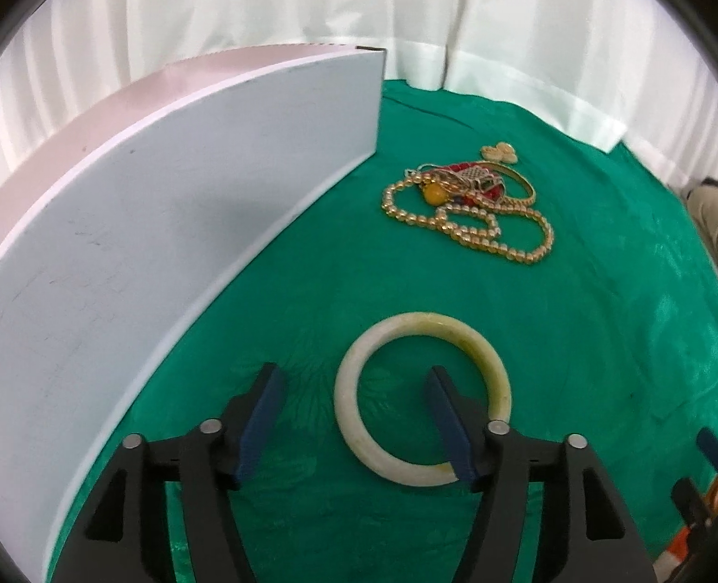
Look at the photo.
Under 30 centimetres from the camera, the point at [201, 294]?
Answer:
Yes
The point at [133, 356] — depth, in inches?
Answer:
It's 3.6 inches away.
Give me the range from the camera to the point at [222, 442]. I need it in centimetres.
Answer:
Roughly 6.7 centimetres from the viewpoint.
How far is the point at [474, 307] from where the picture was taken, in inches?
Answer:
5.5 inches from the camera.
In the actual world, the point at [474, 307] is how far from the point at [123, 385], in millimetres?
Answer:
My estimate is 174 millimetres.
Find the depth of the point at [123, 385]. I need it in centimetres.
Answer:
Estimated at 8.8 centimetres.
